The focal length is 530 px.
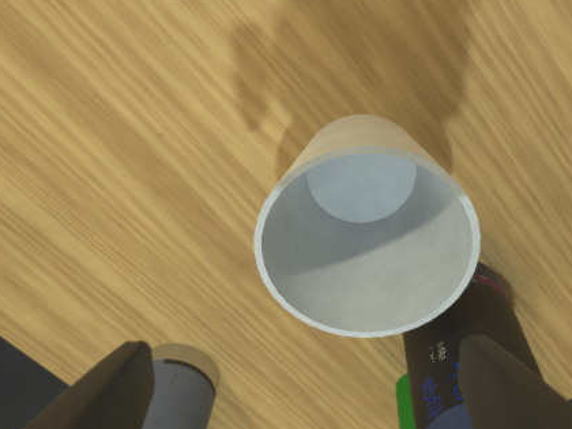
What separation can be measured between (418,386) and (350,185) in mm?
105

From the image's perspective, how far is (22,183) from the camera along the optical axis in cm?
30.2

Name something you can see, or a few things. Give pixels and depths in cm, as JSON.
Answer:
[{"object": "bottle", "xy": [437, 384], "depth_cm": 22.5}, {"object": "cup", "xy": [367, 232], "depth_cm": 28.0}]

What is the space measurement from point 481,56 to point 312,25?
0.262 feet

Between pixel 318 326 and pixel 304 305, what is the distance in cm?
1.1

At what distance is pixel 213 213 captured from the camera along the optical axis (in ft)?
0.979

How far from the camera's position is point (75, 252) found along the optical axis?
32.1cm

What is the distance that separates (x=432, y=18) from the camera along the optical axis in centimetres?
23.9

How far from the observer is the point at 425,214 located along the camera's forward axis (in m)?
0.254

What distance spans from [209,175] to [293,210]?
5.9 centimetres

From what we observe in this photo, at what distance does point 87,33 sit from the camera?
0.259m

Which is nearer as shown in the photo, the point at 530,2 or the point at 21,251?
the point at 530,2

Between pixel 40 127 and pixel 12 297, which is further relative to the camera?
pixel 12 297

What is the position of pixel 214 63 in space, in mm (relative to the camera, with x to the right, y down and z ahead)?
(-34, -73, 259)

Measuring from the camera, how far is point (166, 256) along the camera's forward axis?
0.316 m

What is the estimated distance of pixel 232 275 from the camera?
317 mm

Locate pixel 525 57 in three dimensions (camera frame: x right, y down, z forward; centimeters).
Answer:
(11.1, -7.3, 24.2)

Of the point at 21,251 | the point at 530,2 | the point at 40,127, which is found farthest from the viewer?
the point at 21,251
